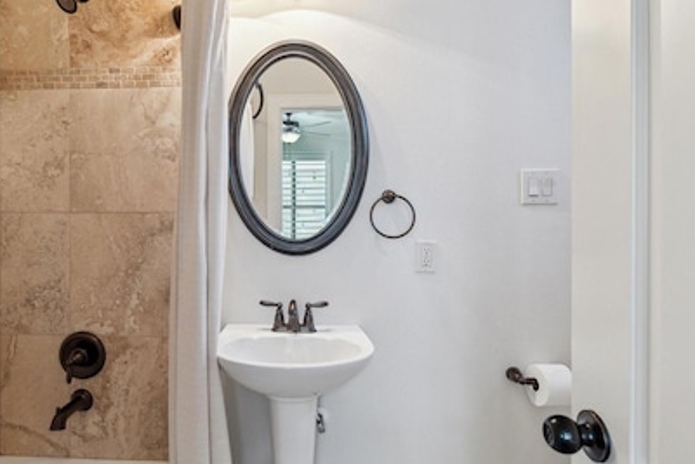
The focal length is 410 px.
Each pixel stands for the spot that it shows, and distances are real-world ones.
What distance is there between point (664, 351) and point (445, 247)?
1054 millimetres

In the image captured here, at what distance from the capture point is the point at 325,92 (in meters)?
1.51

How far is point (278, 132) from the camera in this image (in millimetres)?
1521

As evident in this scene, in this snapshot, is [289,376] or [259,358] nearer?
[289,376]

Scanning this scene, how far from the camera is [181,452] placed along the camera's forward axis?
1123 millimetres

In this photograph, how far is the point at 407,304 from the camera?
1555mm

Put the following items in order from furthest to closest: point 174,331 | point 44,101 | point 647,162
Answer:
point 44,101, point 174,331, point 647,162

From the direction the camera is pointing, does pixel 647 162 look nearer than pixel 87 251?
Yes

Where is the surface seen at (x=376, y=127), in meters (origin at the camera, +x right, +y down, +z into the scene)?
(0.09, -0.38, 1.54)

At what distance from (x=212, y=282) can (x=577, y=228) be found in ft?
2.92

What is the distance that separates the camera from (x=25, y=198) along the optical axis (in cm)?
132

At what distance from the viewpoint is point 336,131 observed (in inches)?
60.1

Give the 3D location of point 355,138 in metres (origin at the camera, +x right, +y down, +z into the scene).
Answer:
(0.01, -0.34, 1.51)

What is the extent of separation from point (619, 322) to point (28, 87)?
5.87 ft

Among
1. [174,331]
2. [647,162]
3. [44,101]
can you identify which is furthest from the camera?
[44,101]

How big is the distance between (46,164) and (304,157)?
0.95 meters

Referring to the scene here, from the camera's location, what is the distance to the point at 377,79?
154 cm

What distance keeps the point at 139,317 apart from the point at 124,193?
0.45m

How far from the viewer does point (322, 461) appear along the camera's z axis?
153 centimetres

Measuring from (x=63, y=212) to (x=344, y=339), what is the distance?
1.11m

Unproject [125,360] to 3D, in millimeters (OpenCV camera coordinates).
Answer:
(-812, 466, 1378)

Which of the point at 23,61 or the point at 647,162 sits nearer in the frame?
the point at 647,162

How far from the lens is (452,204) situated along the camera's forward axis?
1.57 meters
